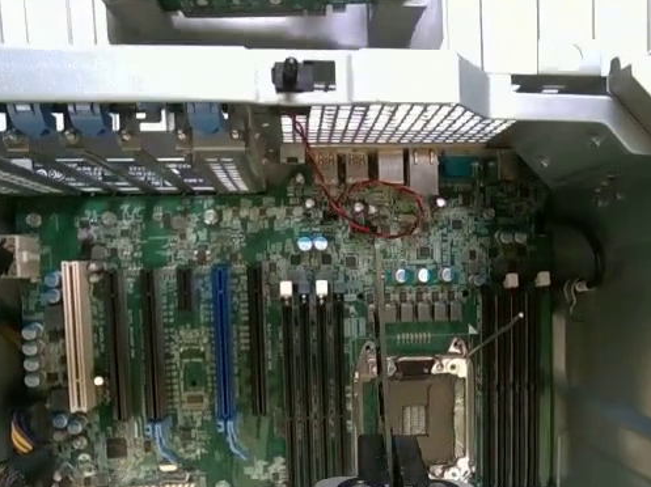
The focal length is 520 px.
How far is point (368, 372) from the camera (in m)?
0.321
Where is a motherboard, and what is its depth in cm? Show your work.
Pixel: (201, 333)
Endpoints: (26, 385), (548, 324)
Size in the image = sqrt((548 - 26)^2 + (385 - 324)^2) = 526 px
Real size ≈ 31.8 cm
Depth = focal length * real size / size in the image = 520 * 31.8 / 526 = 31.4 cm
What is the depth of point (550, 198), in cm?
32.9
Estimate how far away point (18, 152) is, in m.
0.199
